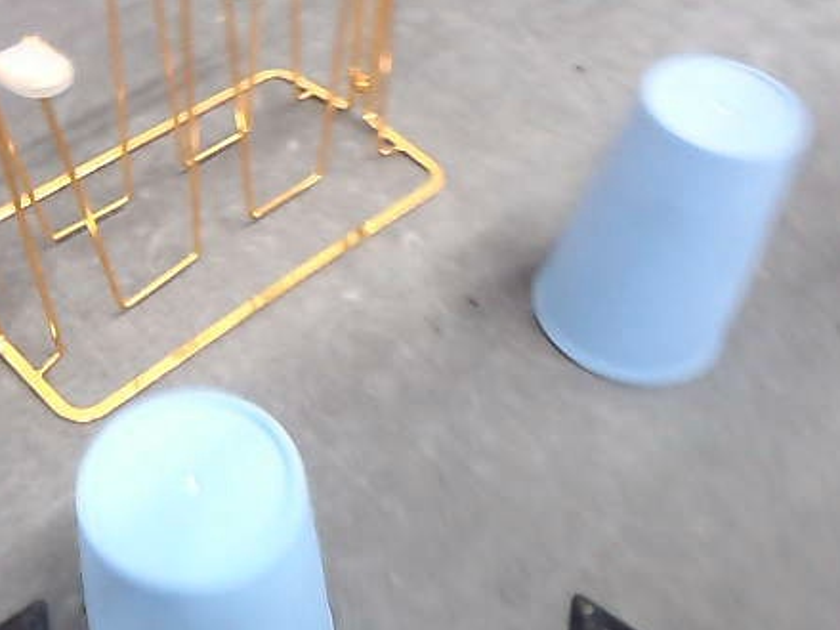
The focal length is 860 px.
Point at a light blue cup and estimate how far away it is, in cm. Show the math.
Location: (640, 287)
Edges: (593, 180), (757, 261)
Size in the image = sqrt((757 - 593)^2 + (261 - 180)^2) = 183 px
Real size: about 7.1 cm
Distance from the camera = focal length * real size / size in the image = 860 * 7.1 / 183 = 33.4 cm
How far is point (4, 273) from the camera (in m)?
0.40
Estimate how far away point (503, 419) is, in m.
0.36
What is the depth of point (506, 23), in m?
0.53
